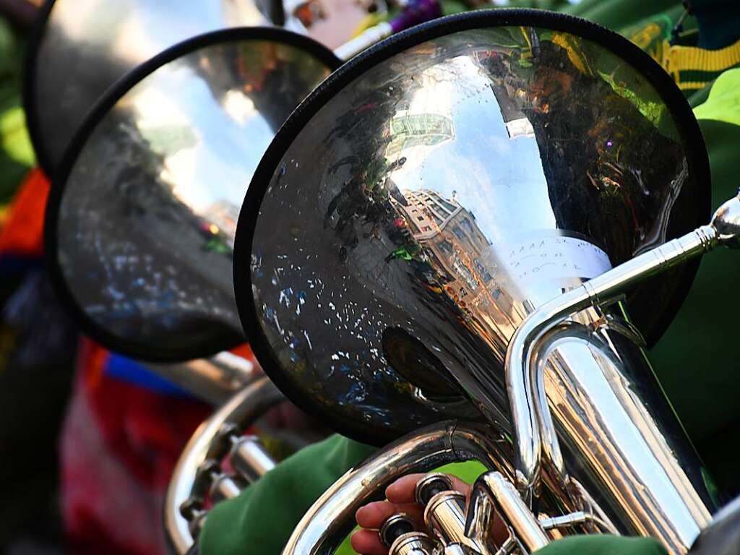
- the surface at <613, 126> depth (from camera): 40.2 in
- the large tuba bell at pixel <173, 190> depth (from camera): 54.1 in
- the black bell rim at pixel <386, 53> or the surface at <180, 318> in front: the black bell rim at pixel <386, 53>
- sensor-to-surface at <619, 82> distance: 40.3 in
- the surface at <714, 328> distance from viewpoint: 43.2 in
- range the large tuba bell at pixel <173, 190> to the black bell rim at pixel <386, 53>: 16.4 in
